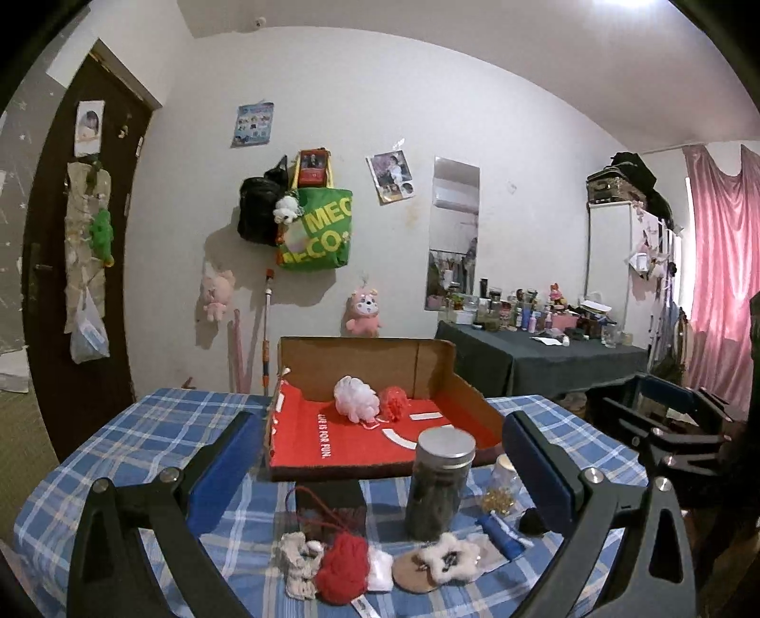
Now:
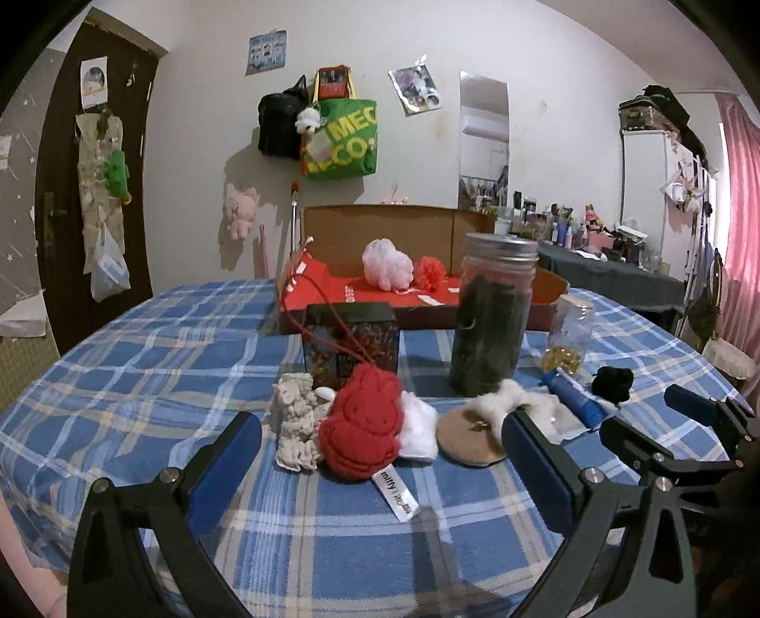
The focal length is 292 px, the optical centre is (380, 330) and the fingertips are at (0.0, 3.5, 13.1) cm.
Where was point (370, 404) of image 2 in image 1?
[348, 563]
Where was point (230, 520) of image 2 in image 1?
out of view
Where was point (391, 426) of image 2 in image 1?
[362, 575]
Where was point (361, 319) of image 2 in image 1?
[340, 504]
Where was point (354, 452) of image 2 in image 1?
[339, 591]
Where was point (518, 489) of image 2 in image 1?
[446, 607]
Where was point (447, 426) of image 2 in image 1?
[400, 567]
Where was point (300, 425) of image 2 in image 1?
[302, 572]
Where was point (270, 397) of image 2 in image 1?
[274, 546]
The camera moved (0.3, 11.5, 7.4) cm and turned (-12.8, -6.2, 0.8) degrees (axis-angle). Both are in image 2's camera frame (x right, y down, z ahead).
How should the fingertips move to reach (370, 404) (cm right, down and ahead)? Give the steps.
In image 1: (348, 563)
Lens distortion: too large to triangulate
Estimated depth ≈ 16.2 cm
Right of the camera = (x − centre x) × depth ÷ focal length = (370 − 380) × 16.2 ÷ 292 = -0.6 cm
Down from the camera = (y − centre y) × depth ÷ focal length = (404 − 330) × 16.2 ÷ 292 = 4.1 cm
From the fingertips = (right, down, depth) − fingertips = (-0.6, 4.1, 16.2) − (0.0, 3.5, 13.1) = (-0.6, 0.6, 3.1) cm
Between the fingers? no
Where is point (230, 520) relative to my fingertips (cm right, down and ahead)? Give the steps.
In image 1: out of view, so can't triangulate
Estimated depth ≈ 11.4 cm
Right of the camera ≈ -7.9 cm
Down from the camera ≈ 10.0 cm
From the fingertips = (right, down, depth) − fingertips = (-7.9, 10.0, 11.4) − (0.0, 3.5, 13.1) = (-7.9, 6.5, -1.7) cm
Between the fingers? no
